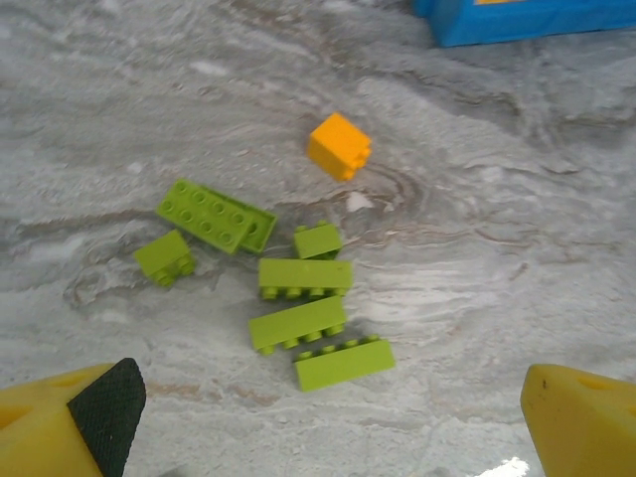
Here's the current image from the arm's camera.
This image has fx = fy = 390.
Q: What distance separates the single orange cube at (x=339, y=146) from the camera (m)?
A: I'd say 0.304 m.
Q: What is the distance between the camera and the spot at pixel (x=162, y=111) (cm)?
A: It's about 32.4 cm away.
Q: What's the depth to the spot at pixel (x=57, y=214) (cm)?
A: It's 28.3 cm away.
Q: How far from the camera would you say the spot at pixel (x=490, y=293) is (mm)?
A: It's roughly 317 mm from the lens.
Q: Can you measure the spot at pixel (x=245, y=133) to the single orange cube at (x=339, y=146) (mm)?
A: approx 84 mm
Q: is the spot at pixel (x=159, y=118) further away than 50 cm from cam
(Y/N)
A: N
